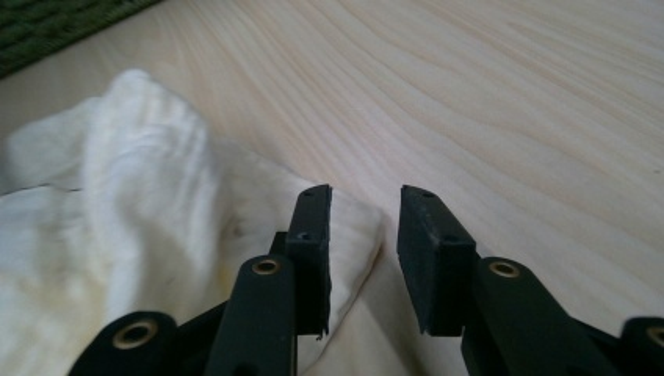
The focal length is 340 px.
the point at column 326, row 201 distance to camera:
3.5 inches
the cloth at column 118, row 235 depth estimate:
3.7 inches
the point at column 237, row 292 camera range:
2.4 inches
